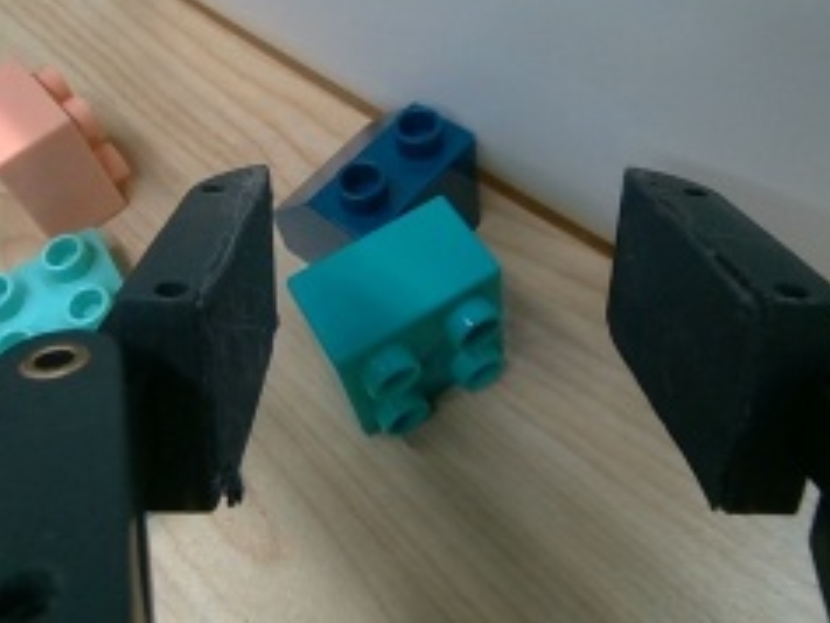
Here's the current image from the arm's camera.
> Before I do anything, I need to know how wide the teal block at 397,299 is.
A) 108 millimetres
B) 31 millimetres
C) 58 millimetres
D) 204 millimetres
B) 31 millimetres
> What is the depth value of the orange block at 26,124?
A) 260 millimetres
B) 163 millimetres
B) 163 millimetres
